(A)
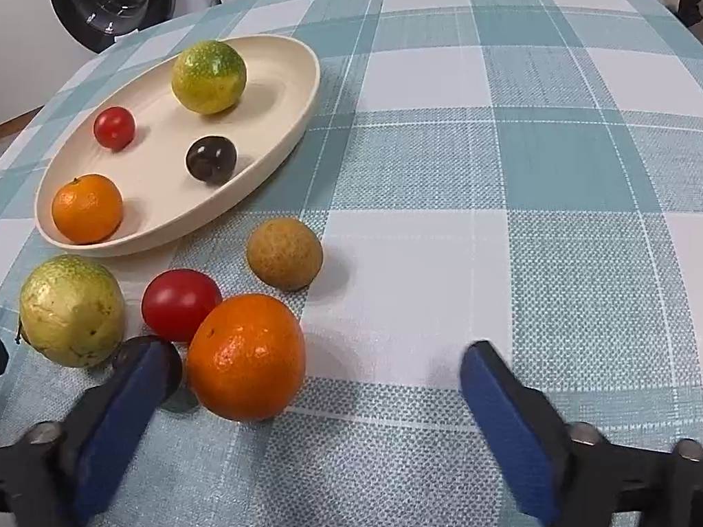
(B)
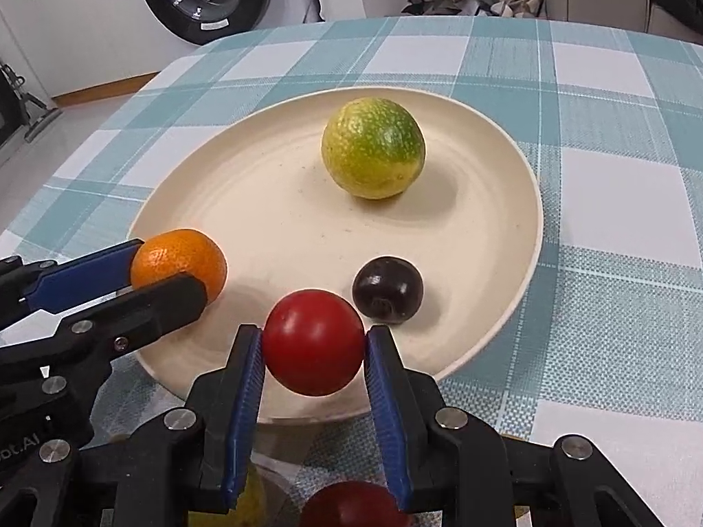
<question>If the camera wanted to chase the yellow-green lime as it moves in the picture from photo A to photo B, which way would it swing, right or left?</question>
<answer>Right</answer>
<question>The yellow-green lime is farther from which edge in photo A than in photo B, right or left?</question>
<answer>Right</answer>
